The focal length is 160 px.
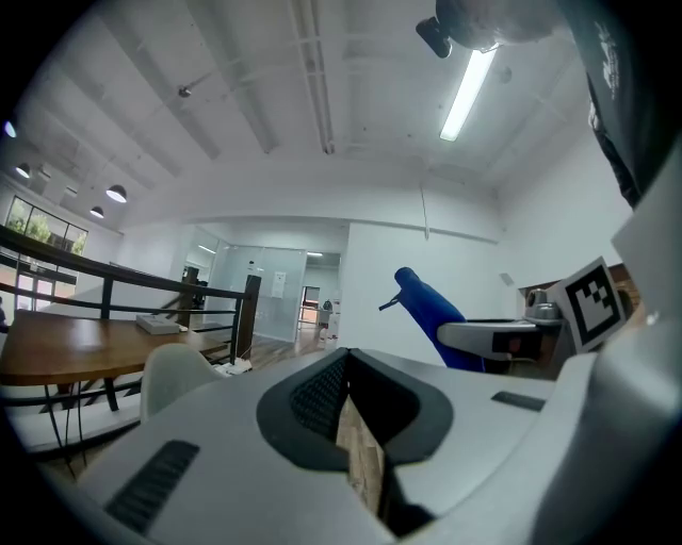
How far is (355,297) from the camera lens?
73.19 inches

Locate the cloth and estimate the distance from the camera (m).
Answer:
[433, 314], 0.156 m

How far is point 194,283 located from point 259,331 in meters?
2.004

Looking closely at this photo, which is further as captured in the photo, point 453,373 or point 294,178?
point 294,178

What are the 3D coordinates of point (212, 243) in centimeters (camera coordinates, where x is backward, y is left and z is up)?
(-356.6, 347.1, 76.5)

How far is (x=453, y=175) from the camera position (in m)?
2.086

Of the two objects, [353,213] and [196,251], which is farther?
[196,251]

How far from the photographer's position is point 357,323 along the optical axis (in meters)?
1.797

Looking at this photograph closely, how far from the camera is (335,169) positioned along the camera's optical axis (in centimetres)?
220.4

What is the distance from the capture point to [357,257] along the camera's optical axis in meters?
1.951

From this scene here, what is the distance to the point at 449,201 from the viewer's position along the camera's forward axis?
2.011 metres

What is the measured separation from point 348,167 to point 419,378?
106.12 inches

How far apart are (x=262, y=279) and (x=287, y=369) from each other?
4334 millimetres

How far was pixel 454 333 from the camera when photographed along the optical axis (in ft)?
0.443

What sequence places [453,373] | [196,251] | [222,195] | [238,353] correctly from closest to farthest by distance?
[453,373]
[238,353]
[222,195]
[196,251]

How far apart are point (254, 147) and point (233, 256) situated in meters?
2.904

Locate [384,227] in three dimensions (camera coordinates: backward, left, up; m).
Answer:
(-2.003, -0.524, 0.577)

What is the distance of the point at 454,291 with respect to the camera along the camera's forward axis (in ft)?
5.821
